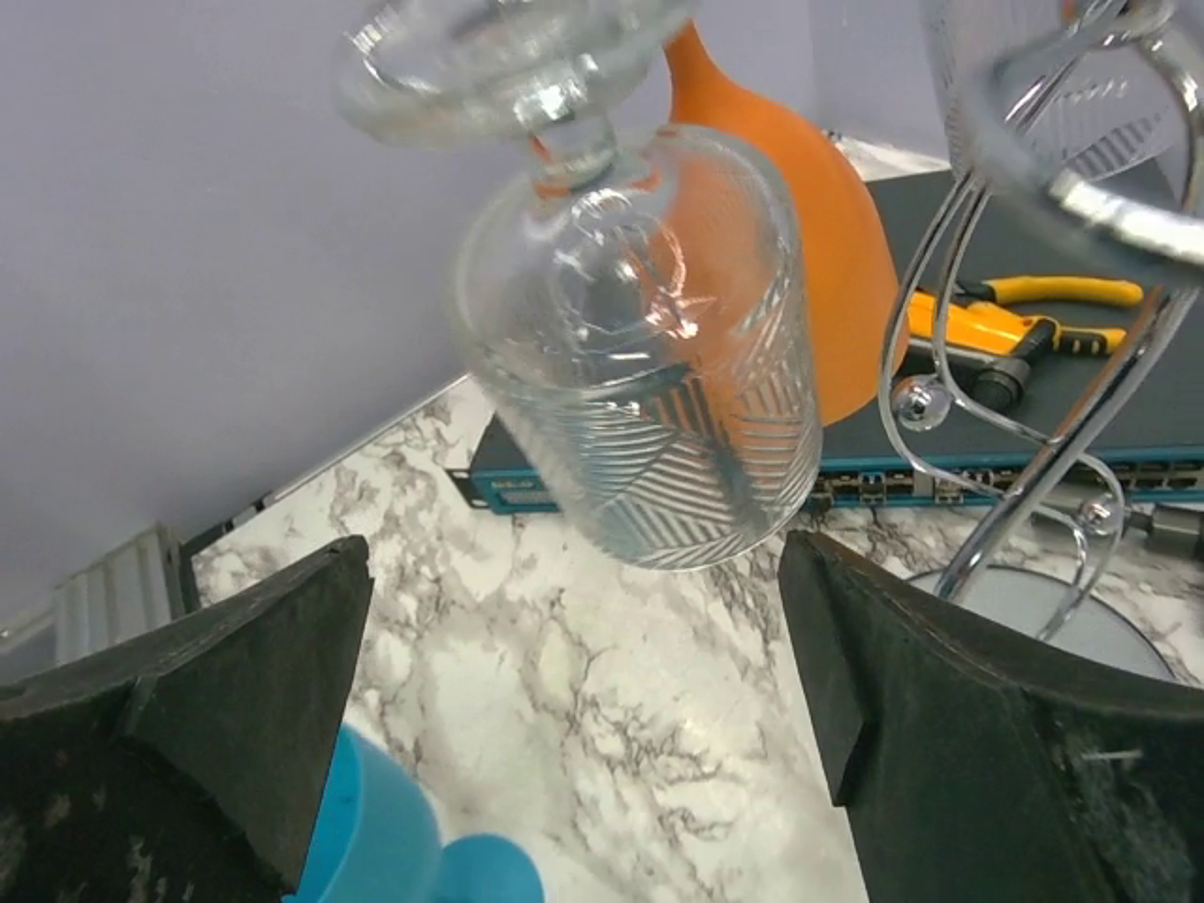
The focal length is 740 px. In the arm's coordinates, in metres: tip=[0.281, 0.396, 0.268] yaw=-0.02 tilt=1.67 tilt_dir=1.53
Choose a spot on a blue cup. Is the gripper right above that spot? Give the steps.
Blue cup: at (373, 847)
Spot straight below the gripper: (751, 900)
Offset right in the image ≈ -0.098 m
Offset up in the image ≈ -0.016 m (measured in the arm's xy plane; from this camera angle, the point appears above the landing spot)
Image right, in the arm's axes = (cos(yaw), sin(yaw)) = (cos(-0.02), sin(-0.02)) = (1.000, -0.020)
Image up, in the arm's axes = (-sin(yaw), cos(yaw)) = (0.020, 1.000)
Move = offset right · image right + offset up · image up = -0.098 · (1.000, -0.020) + (-0.016) · (0.020, 1.000) = (-0.098, -0.014) m
Goal = tip + move = (0.281, 0.396) + (-0.098, -0.014) = (0.183, 0.382) m
Distance to move = √((-0.098)² + (-0.014)²) = 0.099 m
Lined up (within 0.02 m)? 0.099 ≥ 0.02, so no
